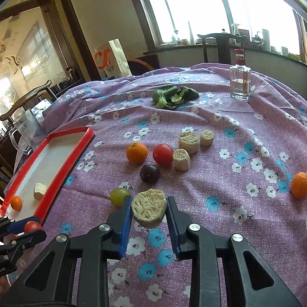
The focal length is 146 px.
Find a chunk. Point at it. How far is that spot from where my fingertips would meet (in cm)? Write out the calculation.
Where the fingertips would meet: pixel (148, 202), depth ≈ 12.9 cm
Chunk: pixel (149, 208), depth ≈ 10.3 cm
Forward = object depth − fingertip depth = 10.3 − 12.9 = -2.6 cm
Right of the fingertips ≈ 0.0 cm
Down from the fingertips ≈ -0.3 cm
Distance = √(forward² + right² + down²) = √((-2.6)² + 0.0² + (-0.3)²) = 2.6 cm
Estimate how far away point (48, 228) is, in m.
0.19
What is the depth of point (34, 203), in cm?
24.2
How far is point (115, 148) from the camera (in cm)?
28.8
